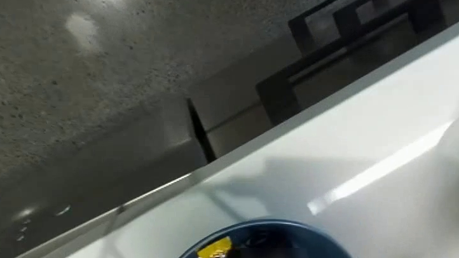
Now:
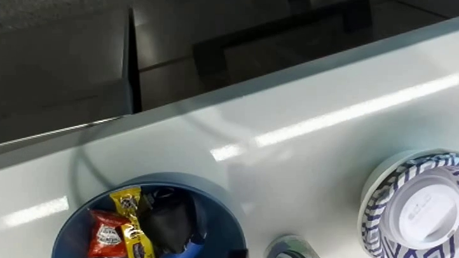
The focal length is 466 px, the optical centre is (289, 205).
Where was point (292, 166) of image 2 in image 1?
[394, 183]
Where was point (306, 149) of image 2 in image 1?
[406, 159]
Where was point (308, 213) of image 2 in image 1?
[423, 237]
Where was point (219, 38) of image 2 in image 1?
[281, 71]
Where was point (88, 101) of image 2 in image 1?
[159, 166]
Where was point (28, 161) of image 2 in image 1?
[107, 233]
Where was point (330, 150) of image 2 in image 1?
[433, 155]
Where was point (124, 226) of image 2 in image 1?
out of view
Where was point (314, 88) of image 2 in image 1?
[400, 85]
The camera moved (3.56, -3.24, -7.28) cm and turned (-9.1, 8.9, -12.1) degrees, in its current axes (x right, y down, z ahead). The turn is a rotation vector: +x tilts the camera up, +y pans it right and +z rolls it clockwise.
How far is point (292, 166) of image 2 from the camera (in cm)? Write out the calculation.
In image 1: (394, 183)
Lens distortion: small
Corrected for the turn = (394, 183) rotated by (9.1, -8.9, 12.1) degrees = (331, 124)
Parallax in y = 124 - 166 = -42 px
Pixels from centre = 124 - 205 = -81 px
Depth = (focal length × move down - pixels from centre × move ahead) / parallax = (466 × (-3.24) - (-81) × (-7.28)) / (-42) = (-1509.84 - 589.68) / (-42) = -2099.52 / (-42) = 50.0 cm
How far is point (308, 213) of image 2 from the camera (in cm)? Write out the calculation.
In image 1: (423, 237)
Lens distortion: small
Corrected for the turn = (423, 237) rotated by (9.1, -8.9, 12.1) degrees = (346, 182)
Parallax in x = 346 - 308 = 38 px
Pixels from centre = 346 - 289 = 57 px
Depth = (focal length × move right - pixels from centre × move ahead) / parallax = (466 × 3.56 - 57 × (-7.28)) / 38 = (1658.96 - (-414.96)) / 38 = 2073.92 / 38 = 54.6 cm
